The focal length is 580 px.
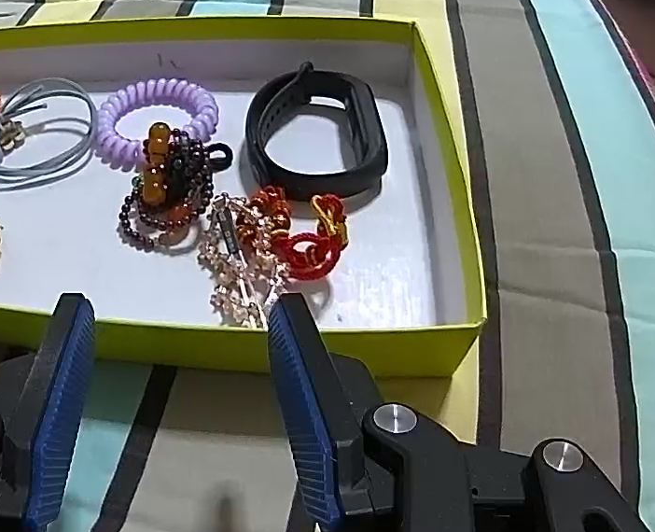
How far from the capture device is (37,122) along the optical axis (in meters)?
0.23

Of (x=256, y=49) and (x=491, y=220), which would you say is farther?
(x=256, y=49)

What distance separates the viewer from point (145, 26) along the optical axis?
0.23 m

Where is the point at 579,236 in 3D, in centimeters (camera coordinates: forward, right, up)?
(21.5, 10.2, 0.8)

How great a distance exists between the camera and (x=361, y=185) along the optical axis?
0.21m

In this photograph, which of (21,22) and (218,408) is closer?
(218,408)

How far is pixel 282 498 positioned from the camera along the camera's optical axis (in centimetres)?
15.6

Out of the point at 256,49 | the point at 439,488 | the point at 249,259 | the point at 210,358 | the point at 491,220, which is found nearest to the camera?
the point at 439,488

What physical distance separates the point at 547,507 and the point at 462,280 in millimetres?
110

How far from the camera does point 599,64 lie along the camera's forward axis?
0.28 m

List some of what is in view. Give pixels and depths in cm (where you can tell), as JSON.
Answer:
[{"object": "clear bead strand", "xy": [236, 270]}, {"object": "black wristband", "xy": [317, 128], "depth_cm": 24.0}, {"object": "striped cover", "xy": [554, 120], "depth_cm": 25.4}, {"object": "shallow green-rimmed white tray", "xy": [461, 194], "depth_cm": 18.5}, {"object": "purple coil tie", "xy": [158, 120]}, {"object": "dark bead bracelet", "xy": [171, 194]}]

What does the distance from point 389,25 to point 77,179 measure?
15.1cm

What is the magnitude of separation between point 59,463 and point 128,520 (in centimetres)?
7.8

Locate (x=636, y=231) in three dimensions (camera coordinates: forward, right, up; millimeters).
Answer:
(214, 130, 8)

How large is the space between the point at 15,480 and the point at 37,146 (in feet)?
0.65

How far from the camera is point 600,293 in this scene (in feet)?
0.65

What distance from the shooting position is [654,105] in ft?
0.83

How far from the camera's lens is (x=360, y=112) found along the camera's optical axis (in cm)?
22.1
